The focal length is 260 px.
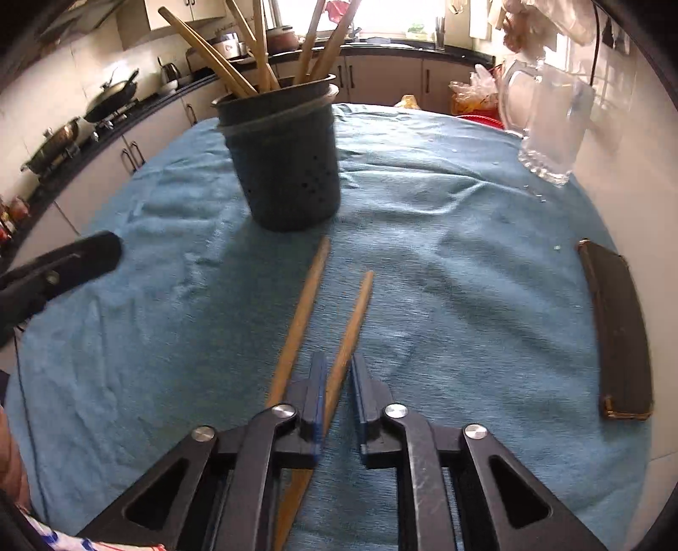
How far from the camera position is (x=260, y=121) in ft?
0.376

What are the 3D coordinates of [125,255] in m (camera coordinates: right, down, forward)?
(-0.210, -0.038, 0.198)

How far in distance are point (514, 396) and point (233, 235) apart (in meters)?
0.219

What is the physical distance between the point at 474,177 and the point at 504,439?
0.228 metres

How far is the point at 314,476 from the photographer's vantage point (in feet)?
0.327

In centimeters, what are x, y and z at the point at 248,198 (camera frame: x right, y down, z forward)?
(-6.2, -6.8, 17.2)

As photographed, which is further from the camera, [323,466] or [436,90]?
[436,90]

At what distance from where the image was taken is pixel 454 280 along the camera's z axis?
151 millimetres

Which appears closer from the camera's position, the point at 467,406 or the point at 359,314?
the point at 467,406

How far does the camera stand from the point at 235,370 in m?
0.132

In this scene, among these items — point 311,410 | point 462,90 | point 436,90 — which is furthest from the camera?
point 436,90

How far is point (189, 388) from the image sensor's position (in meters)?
0.127

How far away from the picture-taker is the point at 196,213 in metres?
0.215

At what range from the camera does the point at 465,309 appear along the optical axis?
140 millimetres

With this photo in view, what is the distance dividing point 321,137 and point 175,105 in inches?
50.79

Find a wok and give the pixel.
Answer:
(111, 95)

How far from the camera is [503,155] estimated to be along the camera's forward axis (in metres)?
0.247

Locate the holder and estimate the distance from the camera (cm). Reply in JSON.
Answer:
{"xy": [283, 156], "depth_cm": 13.6}

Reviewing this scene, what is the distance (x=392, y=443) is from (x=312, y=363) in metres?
0.050
